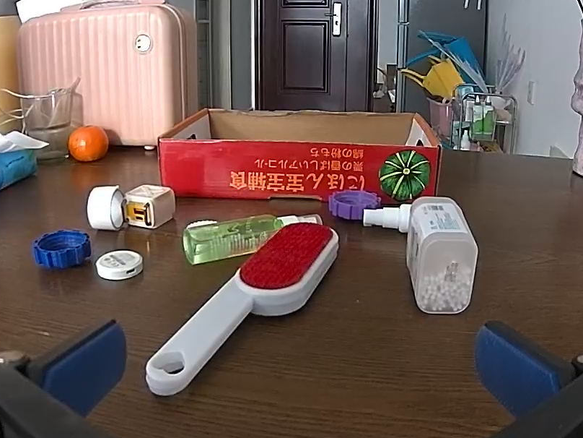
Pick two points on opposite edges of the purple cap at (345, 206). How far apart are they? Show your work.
Physical size ≈ 5.4 cm
Endpoints: (327, 206), (379, 206)
Apparent size = 379 - 327 = 52 px
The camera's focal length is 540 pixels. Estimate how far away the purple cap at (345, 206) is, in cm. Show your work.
Depth = focal length × physical size / apparent size = 540 × 5.4 / 52 = 56.1 cm
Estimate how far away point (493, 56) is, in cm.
280.9
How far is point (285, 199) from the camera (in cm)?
62.1
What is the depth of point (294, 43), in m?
5.00
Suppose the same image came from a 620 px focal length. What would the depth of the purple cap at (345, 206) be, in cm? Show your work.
Depth = focal length × physical size / apparent size = 620 × 5.4 / 52 = 64.4 cm
